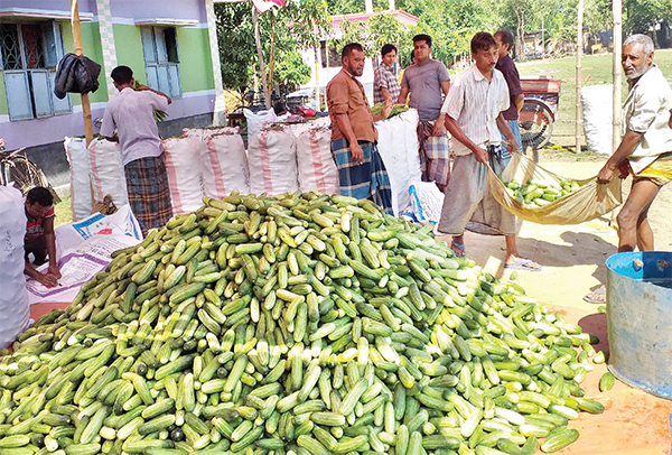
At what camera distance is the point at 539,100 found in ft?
37.4

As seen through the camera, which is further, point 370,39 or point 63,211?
point 370,39

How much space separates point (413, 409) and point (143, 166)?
14.2 ft

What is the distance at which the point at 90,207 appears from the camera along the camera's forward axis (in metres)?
7.28

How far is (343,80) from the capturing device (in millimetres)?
5742

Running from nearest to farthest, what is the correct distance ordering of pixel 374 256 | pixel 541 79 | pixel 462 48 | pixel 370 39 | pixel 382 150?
pixel 374 256 < pixel 382 150 < pixel 541 79 < pixel 370 39 < pixel 462 48

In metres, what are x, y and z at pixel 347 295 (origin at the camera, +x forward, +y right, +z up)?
(3.35, 0.06, -0.37)

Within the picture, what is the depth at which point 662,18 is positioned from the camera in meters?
63.8

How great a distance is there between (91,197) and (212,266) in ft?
14.2

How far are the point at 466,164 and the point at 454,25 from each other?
139 ft

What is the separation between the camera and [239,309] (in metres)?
3.29

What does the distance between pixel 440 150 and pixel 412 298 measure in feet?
15.2

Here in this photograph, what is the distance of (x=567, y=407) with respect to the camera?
10.8 feet

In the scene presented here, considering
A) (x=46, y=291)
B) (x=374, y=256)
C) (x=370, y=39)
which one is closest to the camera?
(x=374, y=256)

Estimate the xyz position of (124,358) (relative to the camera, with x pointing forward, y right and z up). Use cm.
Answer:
(319, -109, -67)

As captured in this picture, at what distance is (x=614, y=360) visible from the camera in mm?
3633

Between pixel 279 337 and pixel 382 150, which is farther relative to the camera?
pixel 382 150

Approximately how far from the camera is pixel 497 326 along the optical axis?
12.5 feet

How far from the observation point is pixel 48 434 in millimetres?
2900

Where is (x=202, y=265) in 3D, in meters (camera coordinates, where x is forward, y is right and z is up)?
(3.58, -0.77, -0.22)

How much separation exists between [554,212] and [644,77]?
1307 mm

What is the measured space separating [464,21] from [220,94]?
38287 mm

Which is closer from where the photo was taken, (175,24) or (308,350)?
(308,350)
